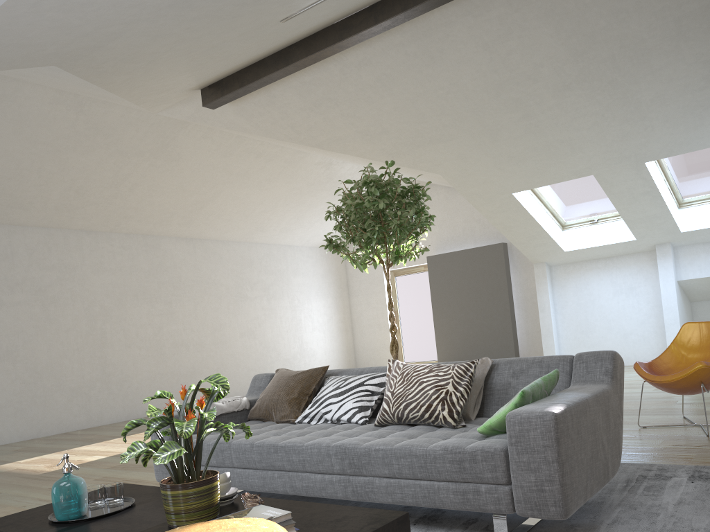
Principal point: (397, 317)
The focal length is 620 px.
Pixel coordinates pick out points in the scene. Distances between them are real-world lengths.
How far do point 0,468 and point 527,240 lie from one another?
7.03m

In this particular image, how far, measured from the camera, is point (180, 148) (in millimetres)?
7911

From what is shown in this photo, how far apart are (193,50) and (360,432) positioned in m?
3.37

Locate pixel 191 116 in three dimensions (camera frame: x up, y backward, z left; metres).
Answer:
(2.32, -7.09, 2.37)

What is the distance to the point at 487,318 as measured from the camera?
36.5ft

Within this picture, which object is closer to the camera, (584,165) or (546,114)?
(546,114)

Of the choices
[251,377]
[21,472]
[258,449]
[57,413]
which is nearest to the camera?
[258,449]

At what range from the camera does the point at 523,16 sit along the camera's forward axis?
17.1 ft

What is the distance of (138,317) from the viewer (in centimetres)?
926

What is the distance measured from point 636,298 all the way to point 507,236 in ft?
7.01

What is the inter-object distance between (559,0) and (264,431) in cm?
414

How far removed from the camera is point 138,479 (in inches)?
179

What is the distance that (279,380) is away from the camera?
3.90m

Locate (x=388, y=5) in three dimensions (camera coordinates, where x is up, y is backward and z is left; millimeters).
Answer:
(2589, -5116, 75)

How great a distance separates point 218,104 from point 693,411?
5.46 m

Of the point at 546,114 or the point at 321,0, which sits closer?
the point at 321,0

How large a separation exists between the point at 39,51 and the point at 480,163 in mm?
4927

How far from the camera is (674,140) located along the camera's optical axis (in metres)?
6.54

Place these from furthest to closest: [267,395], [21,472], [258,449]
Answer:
[21,472] > [267,395] > [258,449]

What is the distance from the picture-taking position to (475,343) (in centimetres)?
1129

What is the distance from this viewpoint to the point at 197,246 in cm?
1026

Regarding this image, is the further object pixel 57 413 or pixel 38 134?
pixel 57 413

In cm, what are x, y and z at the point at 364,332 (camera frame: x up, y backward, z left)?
(-32, -1316, 71)
